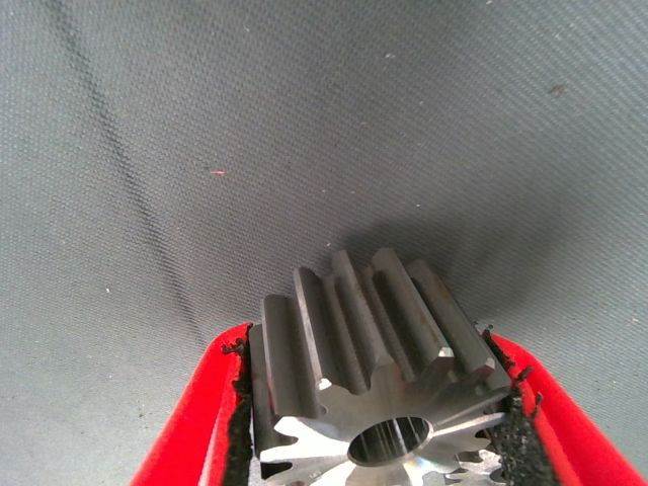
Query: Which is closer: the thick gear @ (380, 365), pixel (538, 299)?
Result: thick gear @ (380, 365)
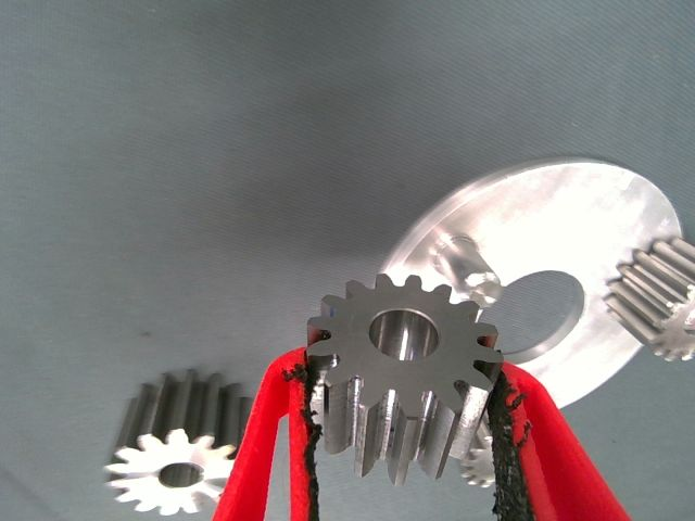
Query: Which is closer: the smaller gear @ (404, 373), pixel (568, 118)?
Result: smaller gear @ (404, 373)
